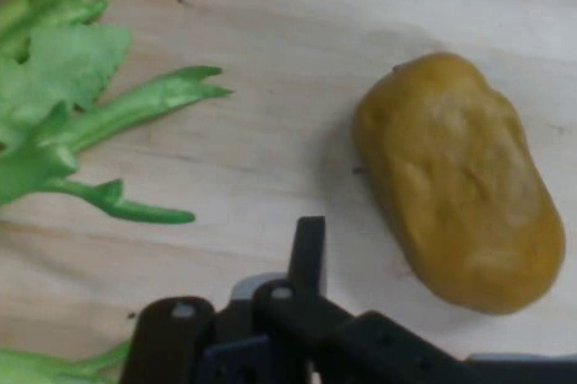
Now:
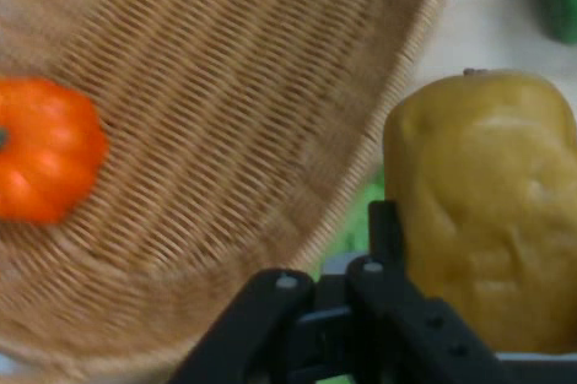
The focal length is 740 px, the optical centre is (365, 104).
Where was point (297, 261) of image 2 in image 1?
out of view
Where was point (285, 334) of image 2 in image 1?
on the gripper
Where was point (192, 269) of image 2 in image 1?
out of view
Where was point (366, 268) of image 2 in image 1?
on the gripper
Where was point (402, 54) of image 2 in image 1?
out of view
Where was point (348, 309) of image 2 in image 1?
on the gripper
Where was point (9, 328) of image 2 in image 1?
out of view
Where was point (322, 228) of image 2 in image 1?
out of view
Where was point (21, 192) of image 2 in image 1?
out of view
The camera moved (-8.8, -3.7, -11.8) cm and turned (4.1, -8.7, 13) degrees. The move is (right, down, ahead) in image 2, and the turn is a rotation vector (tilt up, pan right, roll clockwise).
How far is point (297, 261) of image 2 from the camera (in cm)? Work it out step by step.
In image 1: out of view, so can't triangulate
Depth ≈ 34.7 cm
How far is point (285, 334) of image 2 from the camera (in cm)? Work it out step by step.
In image 1: it moves with the camera, so can't triangulate
Depth ≈ 12.2 cm
